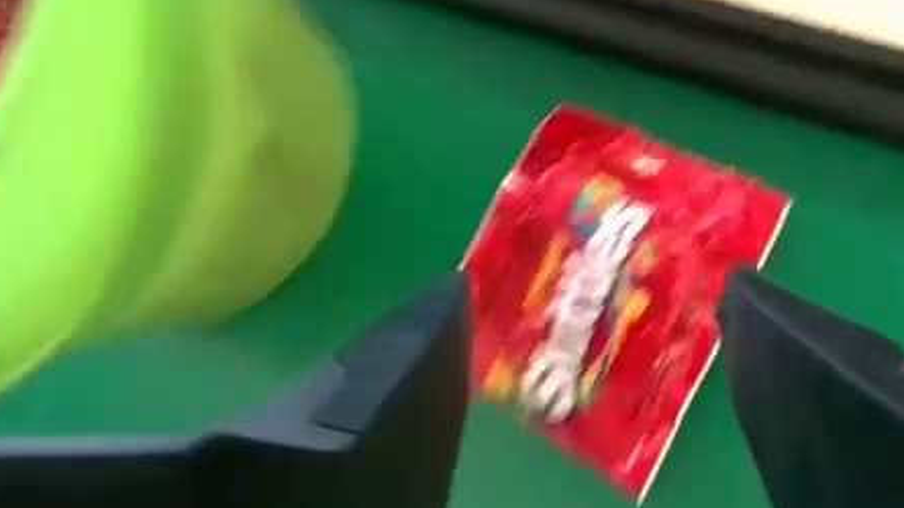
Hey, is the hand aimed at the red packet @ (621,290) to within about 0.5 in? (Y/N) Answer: N
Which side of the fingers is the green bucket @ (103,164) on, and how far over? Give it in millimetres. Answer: left by 78 mm
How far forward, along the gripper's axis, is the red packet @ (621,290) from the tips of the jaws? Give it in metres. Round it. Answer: about 0.06 m
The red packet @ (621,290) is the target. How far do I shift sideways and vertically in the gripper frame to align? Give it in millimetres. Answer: right by 10 mm and down by 30 mm
